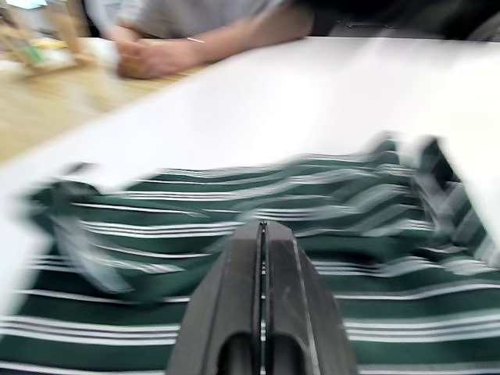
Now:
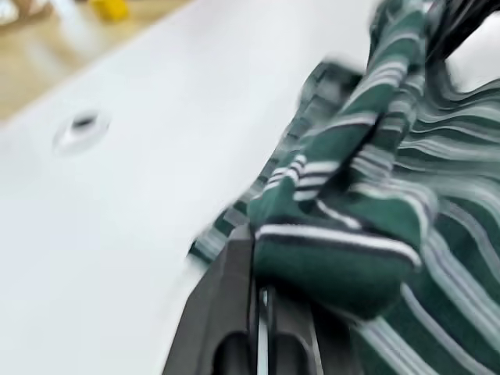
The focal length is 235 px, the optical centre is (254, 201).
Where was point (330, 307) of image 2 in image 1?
on the gripper
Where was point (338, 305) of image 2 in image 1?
on the gripper
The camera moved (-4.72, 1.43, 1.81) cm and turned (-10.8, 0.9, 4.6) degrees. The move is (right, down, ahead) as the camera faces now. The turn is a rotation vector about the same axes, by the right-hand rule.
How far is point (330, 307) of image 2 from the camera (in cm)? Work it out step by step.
Match in image 1: it moves with the camera, so can't triangulate
Depth by eye ≈ 5.8 cm
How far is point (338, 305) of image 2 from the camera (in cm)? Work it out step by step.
Match in image 1: it moves with the camera, so can't triangulate
Depth by eye ≈ 5.8 cm
